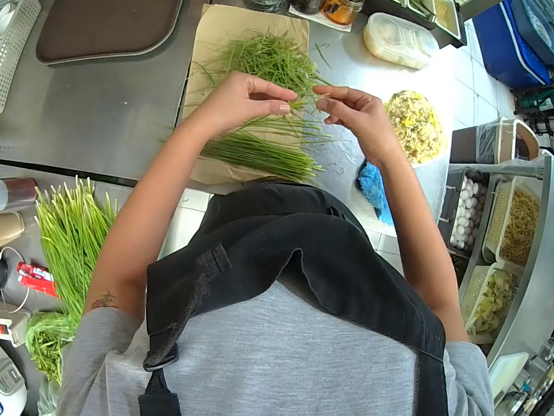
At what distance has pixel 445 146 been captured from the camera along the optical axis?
46.9 centimetres

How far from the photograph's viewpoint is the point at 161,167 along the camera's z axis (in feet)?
0.956

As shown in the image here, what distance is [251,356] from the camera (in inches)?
5.88

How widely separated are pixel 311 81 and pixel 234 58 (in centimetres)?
14.3

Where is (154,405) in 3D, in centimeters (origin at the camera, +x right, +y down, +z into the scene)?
(-6.8, 11.6, 11.8)

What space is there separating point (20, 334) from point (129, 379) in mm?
585

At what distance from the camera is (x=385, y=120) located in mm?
318

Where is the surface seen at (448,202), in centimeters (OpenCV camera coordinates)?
(77.5, -3.8, 104.8)

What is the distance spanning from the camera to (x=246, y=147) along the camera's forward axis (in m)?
0.450

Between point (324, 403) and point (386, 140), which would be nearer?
point (324, 403)

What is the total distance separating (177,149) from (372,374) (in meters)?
0.290

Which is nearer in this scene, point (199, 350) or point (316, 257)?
point (199, 350)

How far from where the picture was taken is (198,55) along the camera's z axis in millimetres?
431

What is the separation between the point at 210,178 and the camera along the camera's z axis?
0.425 metres

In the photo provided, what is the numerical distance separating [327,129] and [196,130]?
0.262 m

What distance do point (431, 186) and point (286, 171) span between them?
1.032 ft

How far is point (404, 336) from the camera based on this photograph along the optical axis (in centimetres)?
16.7

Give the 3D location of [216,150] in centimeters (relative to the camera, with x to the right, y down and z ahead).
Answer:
(-10.0, -9.8, 44.9)

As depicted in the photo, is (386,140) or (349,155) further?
(349,155)

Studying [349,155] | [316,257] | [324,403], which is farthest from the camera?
[349,155]

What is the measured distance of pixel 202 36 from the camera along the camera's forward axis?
1.401 feet

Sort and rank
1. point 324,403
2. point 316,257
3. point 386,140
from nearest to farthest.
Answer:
1. point 324,403
2. point 316,257
3. point 386,140

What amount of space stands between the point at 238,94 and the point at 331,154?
0.741 feet
